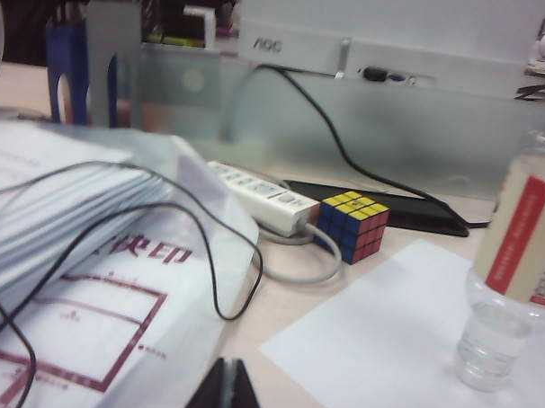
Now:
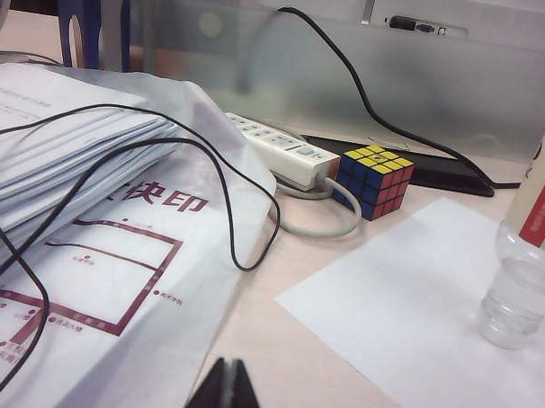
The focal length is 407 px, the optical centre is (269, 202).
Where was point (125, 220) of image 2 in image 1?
[111, 274]
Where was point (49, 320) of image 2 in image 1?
[35, 378]
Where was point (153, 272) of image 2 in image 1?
[138, 326]
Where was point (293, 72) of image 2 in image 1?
[274, 122]
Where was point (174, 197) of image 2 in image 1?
[159, 249]
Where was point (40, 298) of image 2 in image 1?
[27, 357]
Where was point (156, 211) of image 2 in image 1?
[142, 264]
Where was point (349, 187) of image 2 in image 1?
[329, 232]
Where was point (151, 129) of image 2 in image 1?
[137, 184]
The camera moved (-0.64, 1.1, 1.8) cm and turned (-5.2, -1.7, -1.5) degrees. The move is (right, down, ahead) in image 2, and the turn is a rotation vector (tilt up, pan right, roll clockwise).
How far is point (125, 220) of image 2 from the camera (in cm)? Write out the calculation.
Same point in image 1: (111, 274)
Lens distortion: small
With the camera's turn undone = (111, 274) rotated by (5.2, 1.7, 1.5) degrees = (125, 232)
Parallax in y = 232 − 220 = 12 px
Pixels from centre = 232 − 202 = 30 px
Depth = (focal length × move down − pixels from centre × move ahead) ÷ parallax = (407 × 1.1 − 30 × 1.8) ÷ 12 = (447.7 − 54) ÷ 12 = 393.7 ÷ 12 = 32.8 cm
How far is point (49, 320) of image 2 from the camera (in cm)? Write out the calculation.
Same point in image 1: (35, 378)
Lens distortion: small
With the camera's turn undone = (35, 378) rotated by (5.2, 1.7, 1.5) degrees = (54, 328)
Parallax in y = 328 − 320 = 8 px, too small to triangulate
Depth ≈ 24.7 cm
